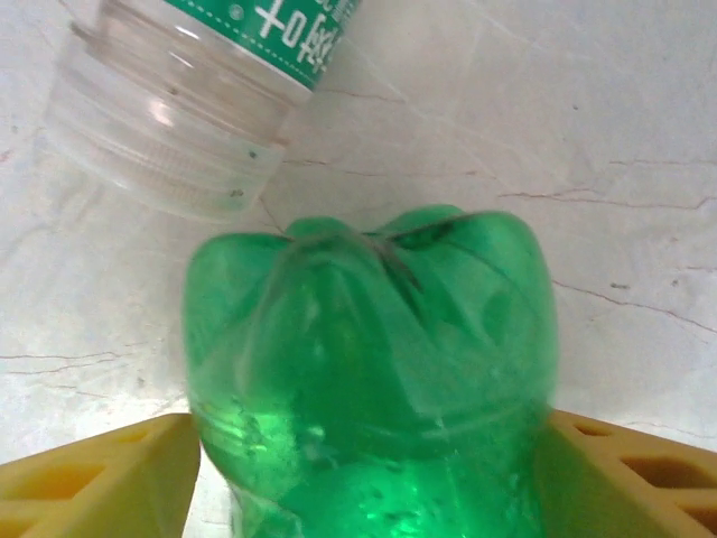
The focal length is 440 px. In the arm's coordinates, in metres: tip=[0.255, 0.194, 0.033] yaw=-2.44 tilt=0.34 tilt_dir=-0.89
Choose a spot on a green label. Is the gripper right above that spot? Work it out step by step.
Green label: pixel (303, 42)
Where the gripper would land: (360, 436)
Offset right in the image: about -0.010 m
Offset up in the image: about 0.075 m
Image right, in the arm's axes = (cos(yaw), sin(yaw)) = (cos(-2.44), sin(-2.44)) = (-0.764, -0.645)
Image up, in the arm's axes = (-sin(yaw), cos(yaw)) = (0.645, -0.764)
Move = offset right * image right + offset up * image up = -0.010 * (-0.764, -0.645) + 0.075 * (0.645, -0.764) = (0.056, -0.051) m
Goal = tip + move = (0.255, 0.194) + (0.056, -0.051) = (0.311, 0.143) m
Length of the move = sqrt(0.056^2 + (-0.051)^2) = 0.076 m
Lined up (within 0.02 m)? 0.076 >= 0.02, so no
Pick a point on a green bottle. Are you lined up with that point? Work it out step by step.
Green bottle: pixel (372, 370)
Where the gripper would land: (360, 436)
Offset right in the image: about 0.002 m
Offset up in the image: about 0.021 m
Image right, in the arm's axes = (cos(yaw), sin(yaw)) = (cos(-2.44), sin(-2.44)) = (-0.764, -0.645)
Image up, in the arm's axes = (-sin(yaw), cos(yaw)) = (0.645, -0.764)
Move = offset right * image right + offset up * image up = 0.002 * (-0.764, -0.645) + 0.021 * (0.645, -0.764) = (0.012, -0.017) m
Goal = tip + move = (0.255, 0.194) + (0.012, -0.017) = (0.267, 0.177) m
Length of the move = sqrt(0.012^2 + (-0.017)^2) = 0.021 m
Lined up (within 0.02 m)? 0.021 >= 0.02, so no
